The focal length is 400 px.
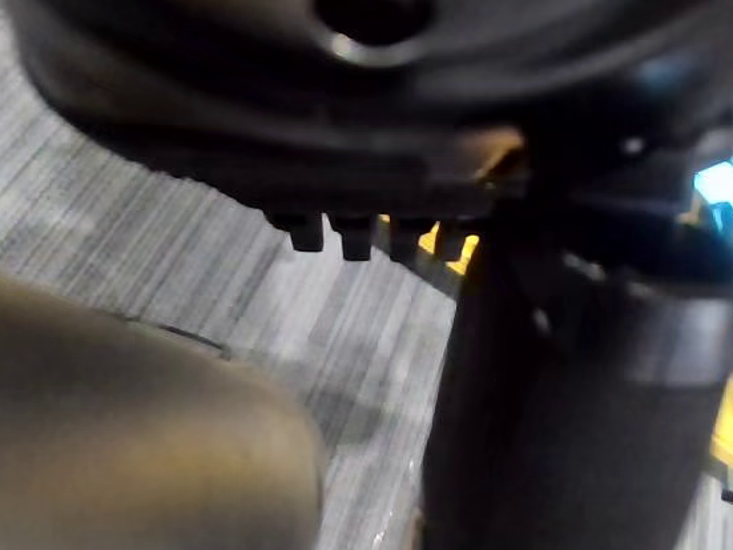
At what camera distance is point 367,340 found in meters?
0.708

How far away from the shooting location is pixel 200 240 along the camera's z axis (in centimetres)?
62.0

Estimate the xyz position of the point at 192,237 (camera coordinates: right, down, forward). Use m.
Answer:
(-0.261, -0.055, 0.616)

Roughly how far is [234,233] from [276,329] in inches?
6.47

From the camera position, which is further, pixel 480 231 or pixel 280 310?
pixel 280 310

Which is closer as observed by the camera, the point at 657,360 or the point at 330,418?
the point at 657,360

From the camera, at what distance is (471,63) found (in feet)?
0.152

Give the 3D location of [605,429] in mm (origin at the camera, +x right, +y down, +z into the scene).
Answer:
(26, 17, 42)

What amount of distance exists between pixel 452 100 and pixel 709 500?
1.569 m

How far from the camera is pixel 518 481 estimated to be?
5.0 centimetres

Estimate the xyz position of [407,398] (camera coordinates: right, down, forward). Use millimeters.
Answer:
(78, 232, 728)

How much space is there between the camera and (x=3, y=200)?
54.1 cm

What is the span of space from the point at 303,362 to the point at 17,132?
0.501 meters

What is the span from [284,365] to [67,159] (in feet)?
1.367

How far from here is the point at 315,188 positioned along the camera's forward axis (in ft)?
0.211

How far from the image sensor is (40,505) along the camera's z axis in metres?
0.130

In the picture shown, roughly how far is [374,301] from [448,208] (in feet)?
2.157

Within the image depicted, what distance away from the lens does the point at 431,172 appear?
2.29 inches

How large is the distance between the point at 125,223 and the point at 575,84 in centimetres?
65.3

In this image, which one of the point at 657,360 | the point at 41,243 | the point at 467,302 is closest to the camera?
the point at 657,360

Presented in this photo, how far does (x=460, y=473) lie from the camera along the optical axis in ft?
0.195

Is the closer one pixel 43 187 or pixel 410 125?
pixel 410 125

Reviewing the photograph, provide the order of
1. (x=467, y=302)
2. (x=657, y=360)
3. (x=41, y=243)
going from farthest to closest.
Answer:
(x=41, y=243) → (x=467, y=302) → (x=657, y=360)
